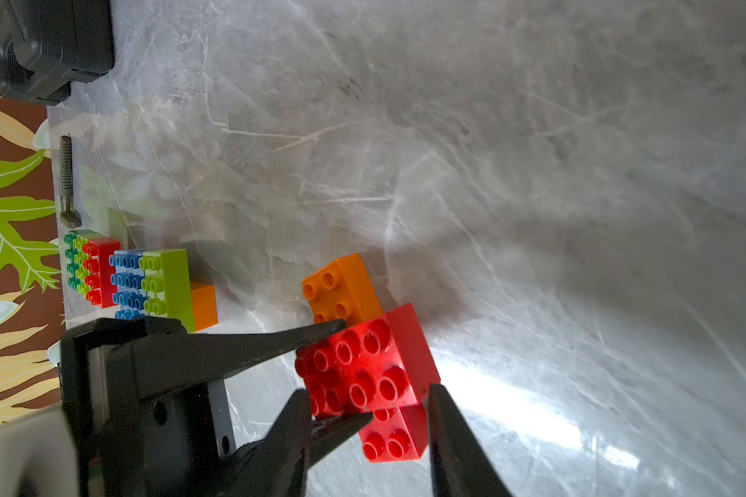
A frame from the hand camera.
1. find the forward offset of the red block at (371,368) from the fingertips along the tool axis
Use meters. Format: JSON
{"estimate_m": 0.025}
